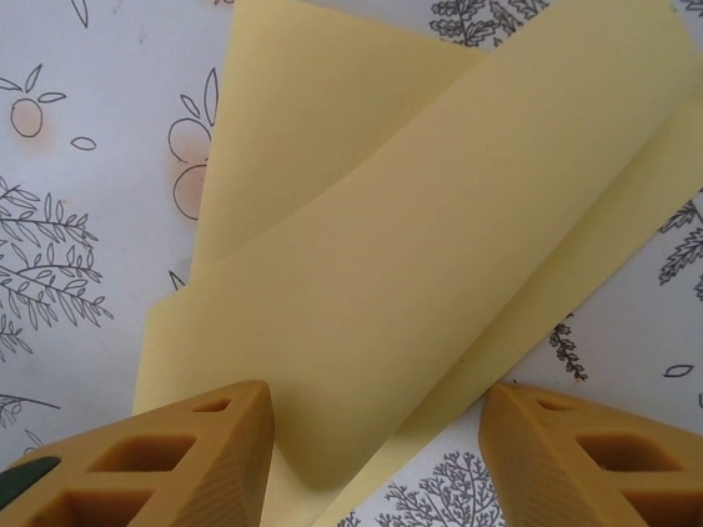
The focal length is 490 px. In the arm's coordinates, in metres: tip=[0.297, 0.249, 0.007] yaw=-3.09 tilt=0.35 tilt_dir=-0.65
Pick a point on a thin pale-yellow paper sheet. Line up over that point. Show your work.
Thin pale-yellow paper sheet: at (373, 274)
Going straight down, the gripper lands at: (385, 405)
Error right in the picture ≈ -0.001 m
Error up in the picture ≈ 0.027 m
Picture right, in the arm's axes = (cos(yaw), sin(yaw)) = (cos(-3.09), sin(-3.09)) = (-0.999, -0.052)
Picture up, in the arm's axes = (-sin(yaw), cos(yaw)) = (0.052, -0.999)
Move = error right * picture right + error up * picture up = -0.001 * (-0.999, -0.052) + 0.027 * (0.052, -0.999) = (0.002, -0.027) m
Goal = tip + move = (0.297, 0.249) + (0.002, -0.027) = (0.299, 0.222) m
Distance to move = sqrt(0.002^2 + (-0.027)^2) = 0.027 m
Lined up before the move (within 0.02 m)? 0.027 >= 0.02, so no
